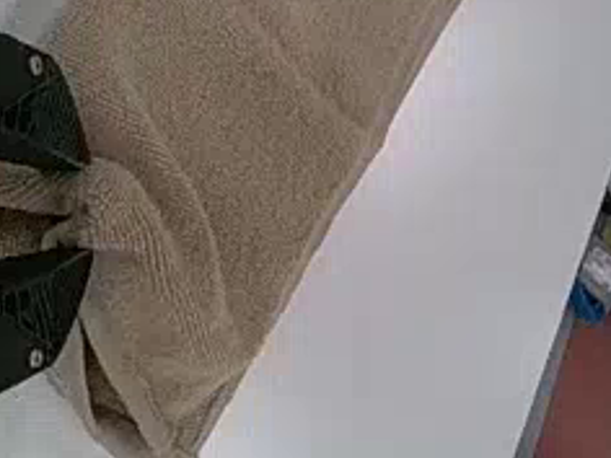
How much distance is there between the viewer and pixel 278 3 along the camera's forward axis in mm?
279

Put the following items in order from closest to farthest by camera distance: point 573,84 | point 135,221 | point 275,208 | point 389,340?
point 135,221 → point 275,208 → point 389,340 → point 573,84

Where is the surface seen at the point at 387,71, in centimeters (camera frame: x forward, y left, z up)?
(32.7, -4.7, 9.2)

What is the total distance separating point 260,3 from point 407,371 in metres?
0.226

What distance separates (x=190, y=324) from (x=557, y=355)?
213.2cm

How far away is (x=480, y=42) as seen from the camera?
386mm

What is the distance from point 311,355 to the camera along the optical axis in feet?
0.980

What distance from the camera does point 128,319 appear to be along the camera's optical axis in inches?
8.63

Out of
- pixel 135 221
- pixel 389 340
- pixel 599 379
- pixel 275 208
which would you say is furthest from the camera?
pixel 599 379

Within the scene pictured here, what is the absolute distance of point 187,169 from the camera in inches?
9.92

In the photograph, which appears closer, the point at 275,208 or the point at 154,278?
the point at 154,278

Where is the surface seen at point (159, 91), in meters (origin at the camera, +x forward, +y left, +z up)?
(0.244, 0.065, 0.061)

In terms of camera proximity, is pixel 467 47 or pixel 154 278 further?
pixel 467 47

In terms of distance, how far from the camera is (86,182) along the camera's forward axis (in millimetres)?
203

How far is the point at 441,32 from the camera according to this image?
35.9 centimetres

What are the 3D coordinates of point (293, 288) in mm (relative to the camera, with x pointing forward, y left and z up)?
(287, 6, -30)

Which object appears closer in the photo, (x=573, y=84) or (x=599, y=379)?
(x=573, y=84)

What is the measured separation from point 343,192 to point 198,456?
148mm

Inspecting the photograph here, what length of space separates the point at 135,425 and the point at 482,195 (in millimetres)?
271

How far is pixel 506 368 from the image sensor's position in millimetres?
411

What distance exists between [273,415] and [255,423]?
0.037 feet

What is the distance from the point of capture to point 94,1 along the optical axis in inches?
8.65

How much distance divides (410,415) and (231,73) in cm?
22.7
